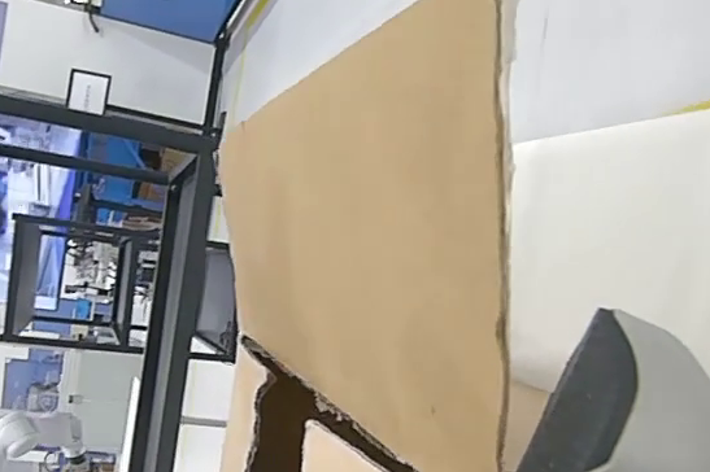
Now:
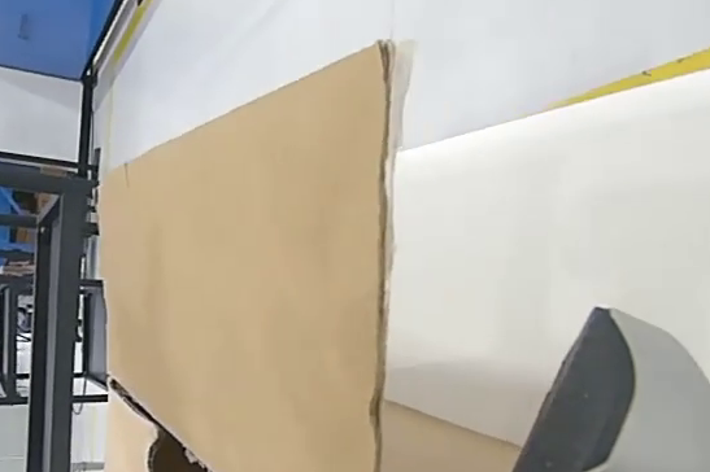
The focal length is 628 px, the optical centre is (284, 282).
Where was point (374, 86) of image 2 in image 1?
moved
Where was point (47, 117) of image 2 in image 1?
[178, 78]
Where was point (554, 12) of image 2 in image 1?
out of view
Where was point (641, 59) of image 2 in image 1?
out of view
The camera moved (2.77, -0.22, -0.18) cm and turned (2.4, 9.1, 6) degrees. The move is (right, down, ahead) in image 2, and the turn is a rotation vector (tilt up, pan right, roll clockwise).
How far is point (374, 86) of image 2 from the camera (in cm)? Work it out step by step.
Match in image 1: it moved, so can't triangulate
Depth by eye ≈ 11.1 cm
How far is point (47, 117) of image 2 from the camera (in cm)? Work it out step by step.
Match in image 1: (178, 78)
Lens distortion: small
Without the rotation = (178, 78) rotated by (-2.4, -9.1, -6) degrees = (53, 116)
Shift in x = 53 - 47 = 6 px, too small to triangulate
Depth by eye ≈ 335.3 cm
